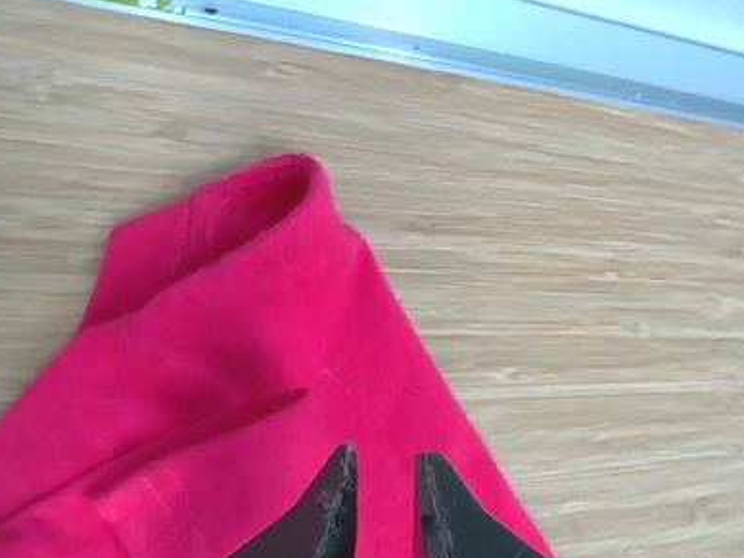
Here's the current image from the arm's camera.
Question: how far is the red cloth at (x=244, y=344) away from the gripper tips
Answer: 0.085 m

